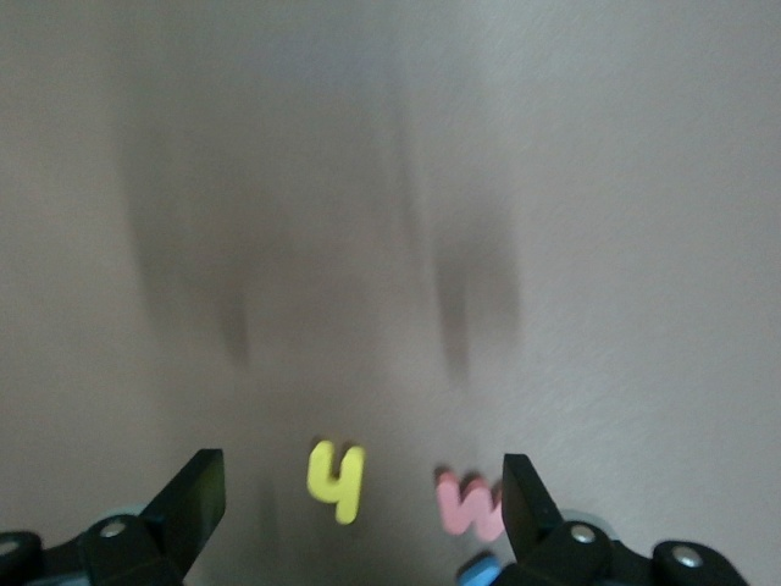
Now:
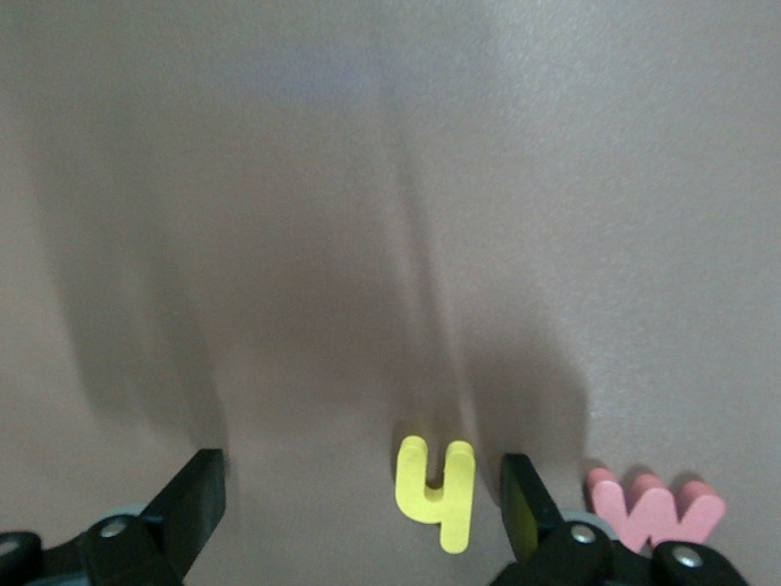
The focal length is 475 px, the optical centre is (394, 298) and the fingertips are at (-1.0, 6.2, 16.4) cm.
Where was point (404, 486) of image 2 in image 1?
[313, 476]
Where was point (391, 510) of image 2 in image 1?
[301, 492]
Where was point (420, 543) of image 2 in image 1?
[320, 517]
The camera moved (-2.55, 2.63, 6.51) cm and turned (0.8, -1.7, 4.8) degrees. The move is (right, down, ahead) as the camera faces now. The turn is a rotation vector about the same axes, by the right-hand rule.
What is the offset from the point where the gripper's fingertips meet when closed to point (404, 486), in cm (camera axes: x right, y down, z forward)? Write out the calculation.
Match in image 1: (313, 476)
Lens distortion: small
Corrected for the turn = (313, 476) rotated by (-0.8, 1.7, -4.8) degrees = (342, 488)
Disparity in x = 342 − 404 = -62 px
Pixels from centre = 342 − 394 = -52 px
Depth = (focal length × move right − pixels from centre × move ahead) / disparity = (475 × (-2.55) − (-52) × 6.51) / (-62) = (-1211.25 − (-338.52)) / (-62) = -872.73 / (-62) = 14.1 cm
Right of the camera = (x − centre x) × depth / focal length = (404 − 394) × 14.1 / 475 = 0.3 cm
Down from the camera = (y − centre y) × depth / focal length = (486 − 298) × 14.1 / 475 = 5.6 cm
Offset = (right, down, depth) − fingertips = (0.3, 5.6, 14.1) − (-1.0, 6.2, 16.4) = (1.3, -0.6, -2.3) cm
Between the fingers? yes
